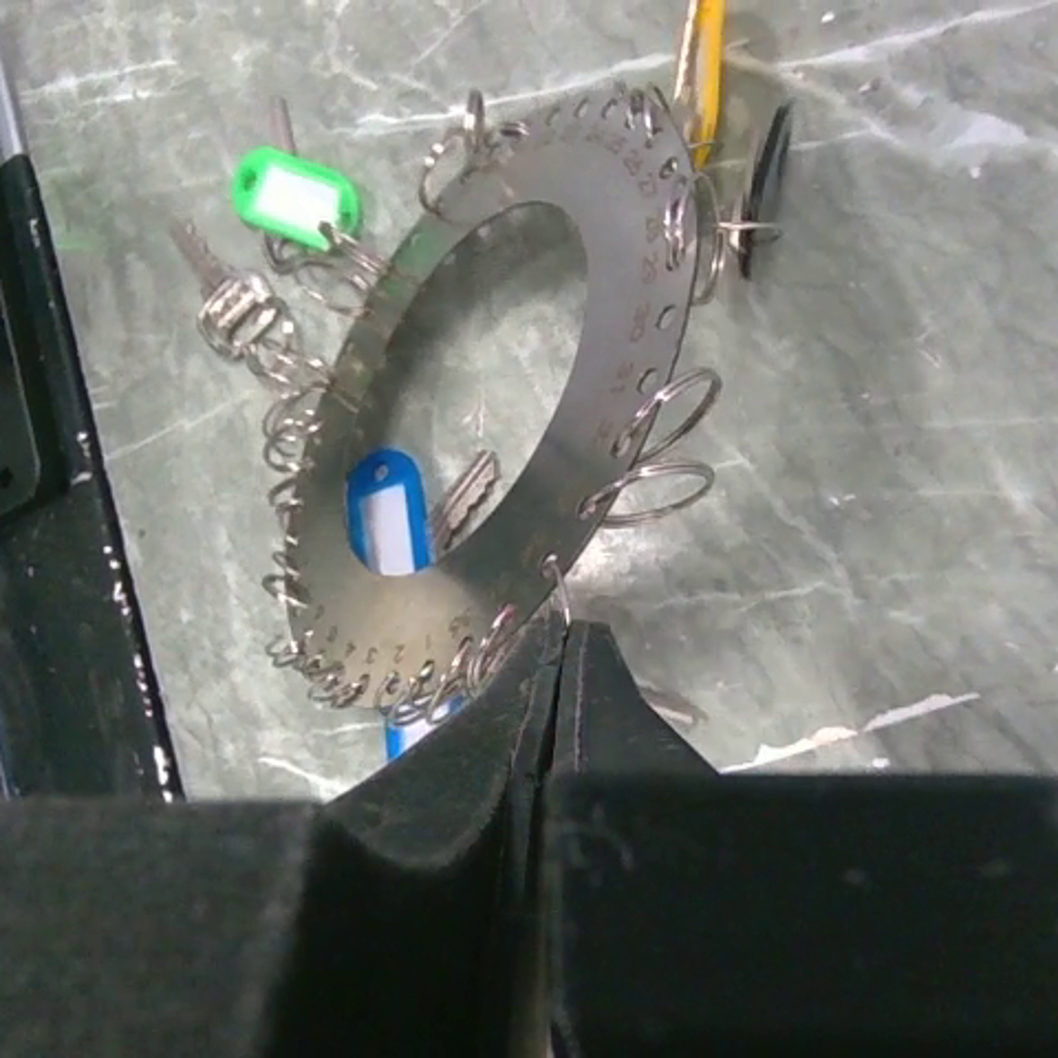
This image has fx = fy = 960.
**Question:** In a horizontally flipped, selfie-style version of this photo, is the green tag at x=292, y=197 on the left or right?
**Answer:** Right

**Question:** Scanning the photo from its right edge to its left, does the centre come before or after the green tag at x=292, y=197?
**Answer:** Before

